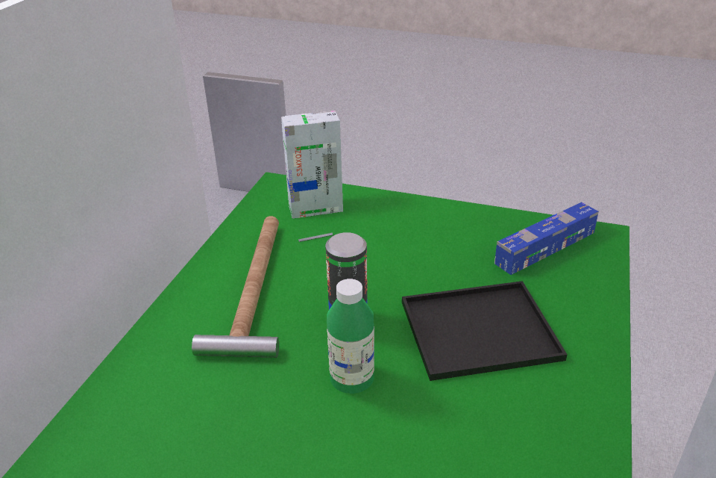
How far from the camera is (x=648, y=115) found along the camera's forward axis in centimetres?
335.7

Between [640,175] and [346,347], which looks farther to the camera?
[640,175]

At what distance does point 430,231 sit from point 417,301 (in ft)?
0.61

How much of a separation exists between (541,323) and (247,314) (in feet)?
1.33

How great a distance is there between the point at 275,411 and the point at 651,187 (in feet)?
7.88

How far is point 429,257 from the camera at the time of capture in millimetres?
1070

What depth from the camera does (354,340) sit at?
0.79 meters

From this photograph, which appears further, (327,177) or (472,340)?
(327,177)

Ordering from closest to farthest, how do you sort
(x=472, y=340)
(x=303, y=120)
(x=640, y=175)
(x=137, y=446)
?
(x=137, y=446) → (x=472, y=340) → (x=303, y=120) → (x=640, y=175)

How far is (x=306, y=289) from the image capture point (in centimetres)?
100.9

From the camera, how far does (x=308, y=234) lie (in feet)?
3.69

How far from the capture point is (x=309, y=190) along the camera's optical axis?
1.14 metres

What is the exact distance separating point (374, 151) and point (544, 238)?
2.10 m

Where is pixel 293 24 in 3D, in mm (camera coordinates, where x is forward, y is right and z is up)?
(4623, -439, 1457)

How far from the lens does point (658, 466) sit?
1.70m

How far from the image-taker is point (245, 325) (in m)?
0.91

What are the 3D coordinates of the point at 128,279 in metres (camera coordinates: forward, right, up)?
(1.188, -0.401, -0.071)

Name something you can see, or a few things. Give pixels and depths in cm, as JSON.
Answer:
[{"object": "hammer", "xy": [245, 310], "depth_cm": 93.5}, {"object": "bottle", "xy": [350, 339], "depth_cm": 78.9}]
